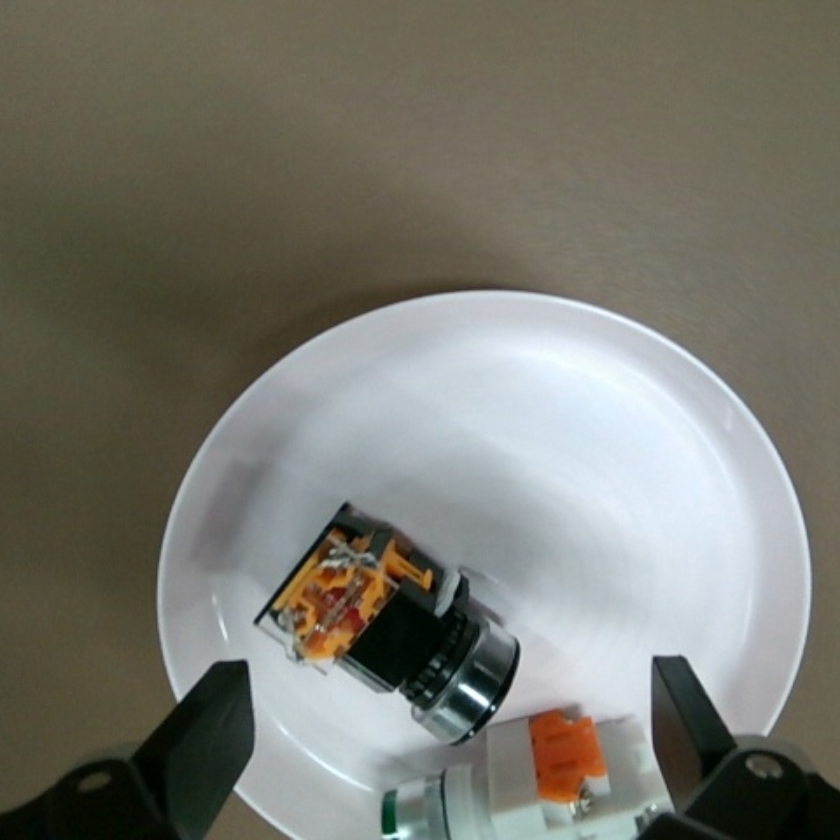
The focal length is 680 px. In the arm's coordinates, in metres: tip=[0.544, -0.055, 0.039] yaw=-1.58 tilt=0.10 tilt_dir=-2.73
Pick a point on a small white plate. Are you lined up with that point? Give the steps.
Small white plate: pixel (548, 445)
Going straight down, the gripper lands at: (451, 633)
Gap right in the image ≈ 0.029 m
Gap up in the image ≈ 0.045 m
Image right, in the arm's axes = (cos(yaw), sin(yaw)) = (cos(-1.58), sin(-1.58)) = (-0.009, -1.000)
Image up, in the arm's axes = (-sin(yaw), cos(yaw)) = (1.000, -0.009)
Move = gap right × image right + gap up × image up = 0.029 × (-0.009, -1.000) + 0.045 × (1.000, -0.009) = (0.045, -0.029) m
Goal = tip + move = (0.544, -0.055) + (0.045, -0.029) = (0.589, -0.084) m
Length of the move = √(0.045² + (-0.029)²) = 0.054 m
Lined up (within 0.02 m)? 0.054 ≥ 0.02, so no
